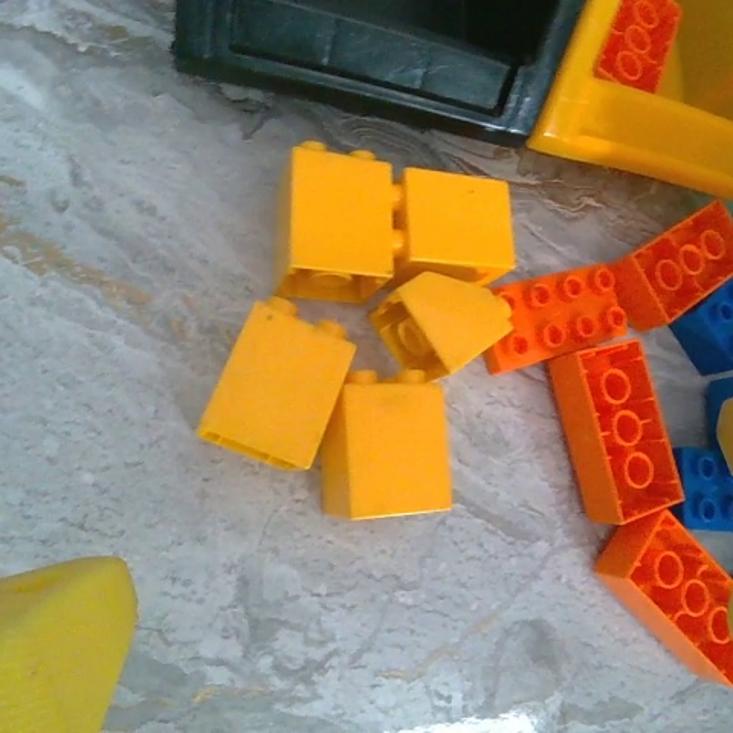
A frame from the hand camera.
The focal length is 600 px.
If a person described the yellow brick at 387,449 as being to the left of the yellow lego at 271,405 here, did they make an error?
yes

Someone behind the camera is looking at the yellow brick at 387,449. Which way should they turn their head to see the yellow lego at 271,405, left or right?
left

